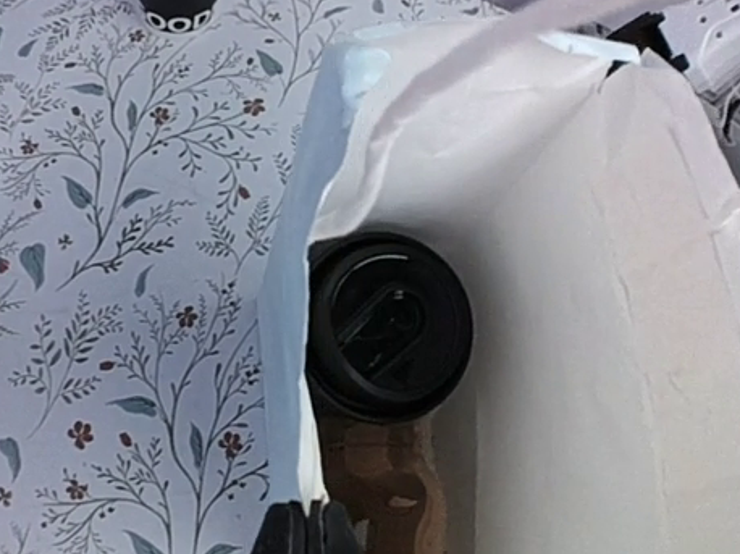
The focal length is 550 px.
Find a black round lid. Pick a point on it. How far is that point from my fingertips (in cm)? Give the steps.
Where the fingertips would meet: at (305, 524), depth ≈ 9.4 cm
Black round lid: at (390, 309), depth ≈ 24.6 cm
Ahead = object depth − fingertip depth = 24.6 − 9.4 = 15.2 cm
Right of the fingertips ≈ 3.9 cm
Down from the fingertips ≈ -2.3 cm
Distance = √(ahead² + right² + down²) = √(15.2² + 3.9² + (-2.3)²) = 15.9 cm
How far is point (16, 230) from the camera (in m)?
0.356
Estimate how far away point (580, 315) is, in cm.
21.0
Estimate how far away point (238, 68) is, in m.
0.446
